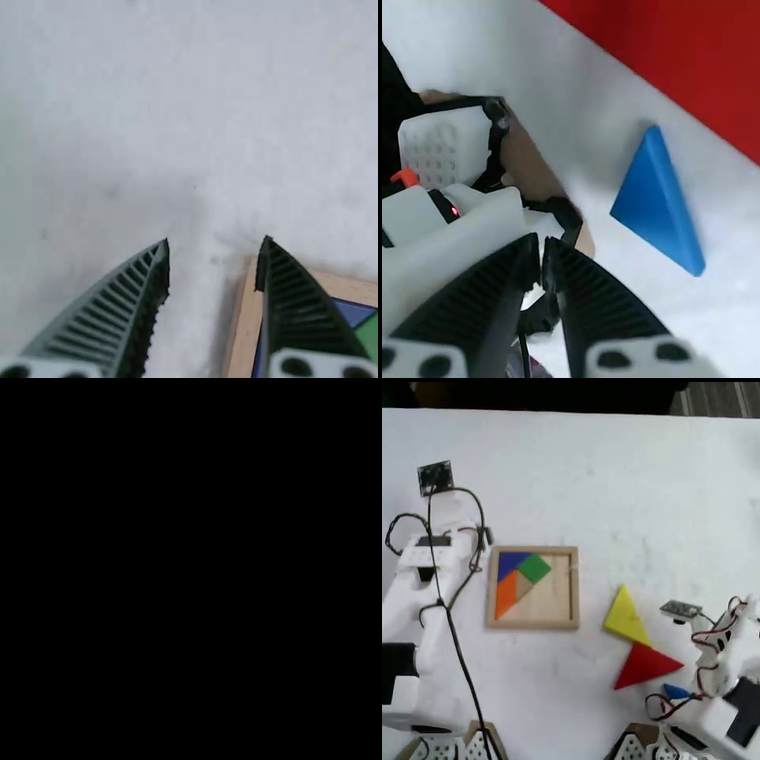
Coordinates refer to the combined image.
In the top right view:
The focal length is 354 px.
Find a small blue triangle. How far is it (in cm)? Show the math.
Location: (657, 200)
Endpoints: (617, 220), (684, 197)
Span in the image = √((684 - 617)² + (220 - 197)²) = 71 px
True span ≈ 2.4 cm
Distance = focal length × true span / span in the image = 354 × 2.4 / 71 = 12.0 cm
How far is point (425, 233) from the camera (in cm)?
13.5
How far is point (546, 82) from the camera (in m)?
0.13
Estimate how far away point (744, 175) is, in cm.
9.5
